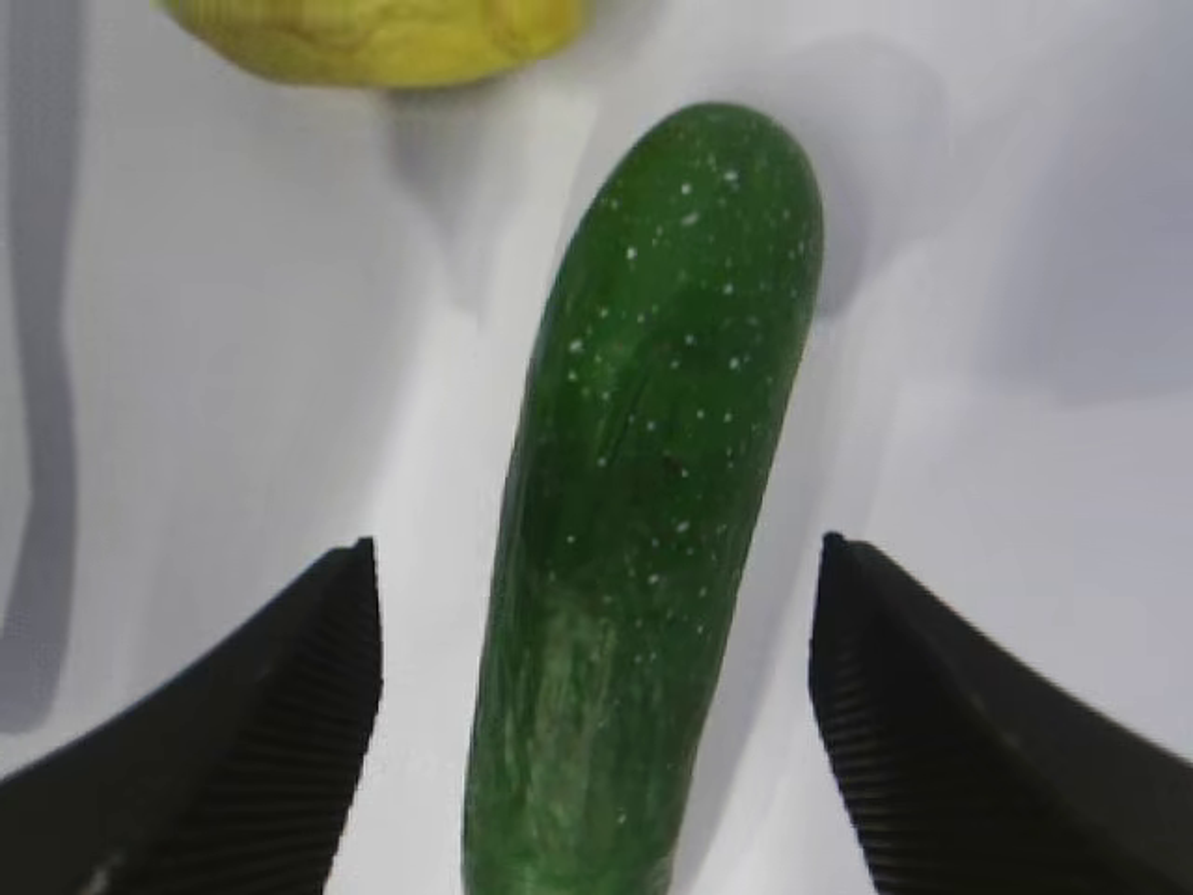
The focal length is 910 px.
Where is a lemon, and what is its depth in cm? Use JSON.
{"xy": [375, 38], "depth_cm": 13.2}
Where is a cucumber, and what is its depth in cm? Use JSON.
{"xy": [653, 506], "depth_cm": 14.3}
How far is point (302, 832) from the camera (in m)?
0.09
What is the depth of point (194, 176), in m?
0.18
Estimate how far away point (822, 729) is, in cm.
11.7
